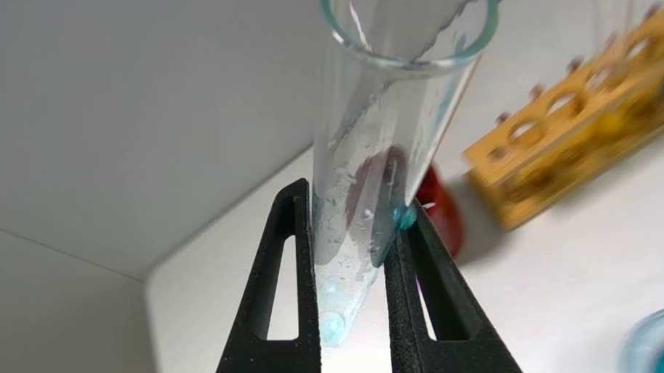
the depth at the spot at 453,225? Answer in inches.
15 in.
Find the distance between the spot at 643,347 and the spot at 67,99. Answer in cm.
49 cm.
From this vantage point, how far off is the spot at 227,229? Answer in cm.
56 cm.
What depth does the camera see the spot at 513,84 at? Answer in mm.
456 mm.
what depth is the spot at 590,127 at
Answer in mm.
380 mm.
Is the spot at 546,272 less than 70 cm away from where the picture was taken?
Yes.
